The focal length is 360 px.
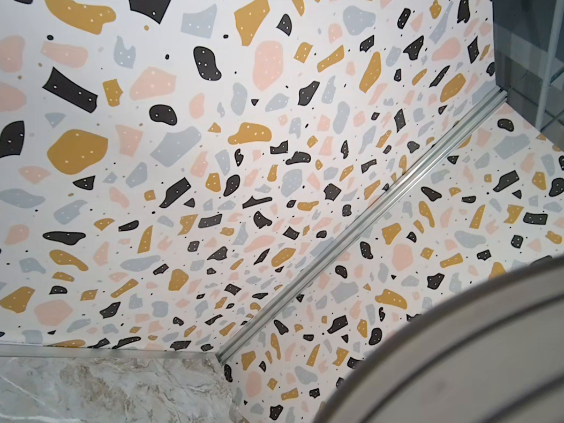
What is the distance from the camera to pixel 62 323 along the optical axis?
62.3 centimetres

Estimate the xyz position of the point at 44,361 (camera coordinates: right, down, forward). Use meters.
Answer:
(-0.387, 0.230, 0.585)

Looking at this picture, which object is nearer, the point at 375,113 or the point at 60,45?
the point at 60,45

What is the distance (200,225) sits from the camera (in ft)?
2.115

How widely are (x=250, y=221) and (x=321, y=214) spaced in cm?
18.7

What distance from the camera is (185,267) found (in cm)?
69.7

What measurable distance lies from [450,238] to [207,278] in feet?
1.838

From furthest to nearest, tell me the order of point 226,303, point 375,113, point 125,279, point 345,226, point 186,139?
point 345,226 → point 226,303 → point 375,113 → point 125,279 → point 186,139

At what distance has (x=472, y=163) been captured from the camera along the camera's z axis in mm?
850

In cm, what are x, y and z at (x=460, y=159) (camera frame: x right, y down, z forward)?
(43.0, -11.3, 86.5)

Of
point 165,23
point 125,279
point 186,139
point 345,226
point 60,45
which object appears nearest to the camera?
point 60,45

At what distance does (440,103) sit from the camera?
0.781 m

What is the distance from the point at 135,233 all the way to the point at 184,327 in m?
0.330

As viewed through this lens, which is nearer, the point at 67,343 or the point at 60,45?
the point at 60,45

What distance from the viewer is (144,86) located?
0.445m

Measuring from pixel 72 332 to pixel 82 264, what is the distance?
16.5 centimetres

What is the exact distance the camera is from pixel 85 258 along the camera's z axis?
560 millimetres

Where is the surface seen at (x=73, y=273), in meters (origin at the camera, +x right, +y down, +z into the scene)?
(-0.324, 0.092, 0.566)

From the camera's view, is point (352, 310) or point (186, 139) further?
point (352, 310)

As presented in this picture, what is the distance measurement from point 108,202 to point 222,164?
0.565 ft

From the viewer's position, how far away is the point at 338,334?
87.9cm

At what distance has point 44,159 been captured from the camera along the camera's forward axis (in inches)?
17.25

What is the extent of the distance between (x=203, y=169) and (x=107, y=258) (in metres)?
0.204
